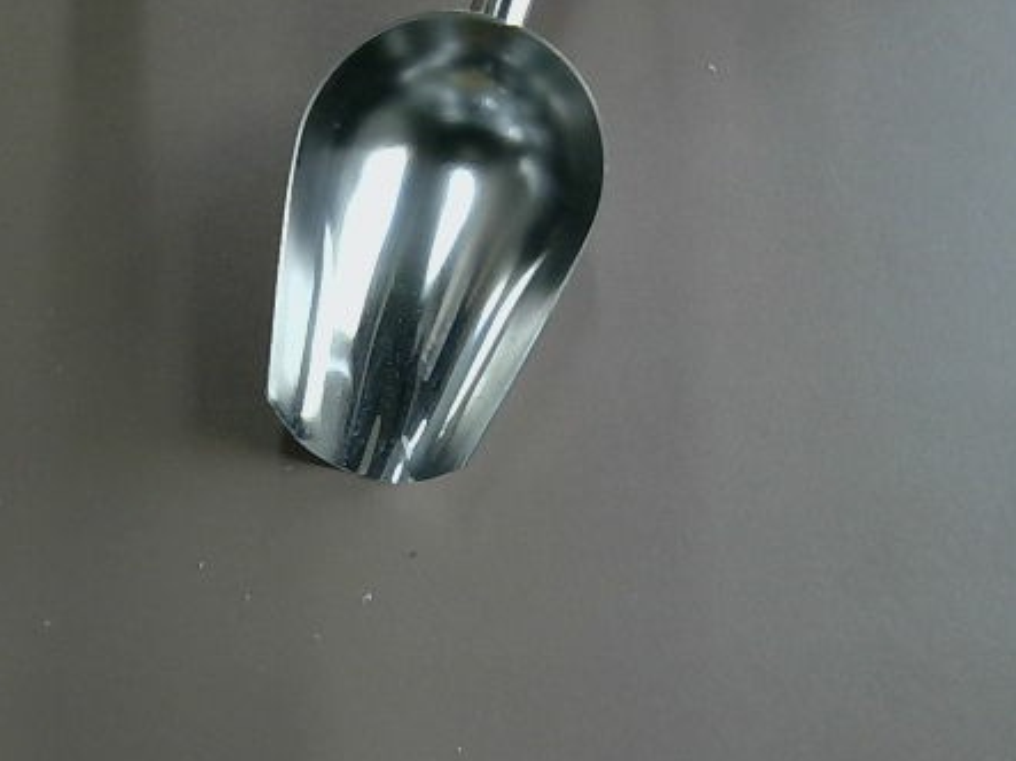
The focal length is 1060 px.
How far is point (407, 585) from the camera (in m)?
0.35
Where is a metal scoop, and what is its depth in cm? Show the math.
Pixel: (450, 154)
Edge pixels: (297, 148), (599, 191)
Span in the image = √((599 − 297)² + (191 − 148)²) = 305 px
Actual span ≈ 9.5 cm
Depth = focal length × actual span ÷ span in the image = 1060 × 9.5 ÷ 305 = 33.0 cm
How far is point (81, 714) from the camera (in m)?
0.35
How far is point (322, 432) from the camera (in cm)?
34.5
